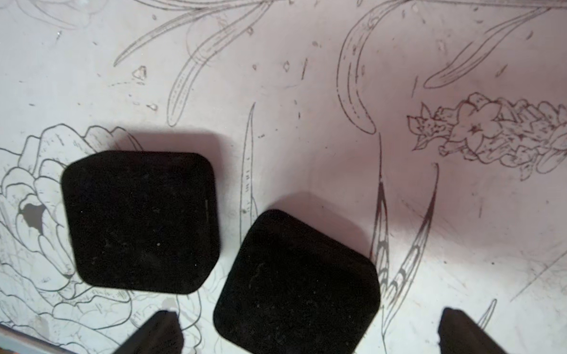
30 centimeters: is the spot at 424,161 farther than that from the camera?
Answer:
No.
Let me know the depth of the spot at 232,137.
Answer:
About 14.1 centimeters.
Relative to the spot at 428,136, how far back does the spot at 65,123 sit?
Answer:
The gap is 3.3 centimeters.
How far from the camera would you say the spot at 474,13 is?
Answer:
I'd estimate 10.7 centimeters.
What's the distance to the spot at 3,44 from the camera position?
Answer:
Looks like 15.1 centimeters.
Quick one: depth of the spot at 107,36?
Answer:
Maybe 13.9 centimeters.
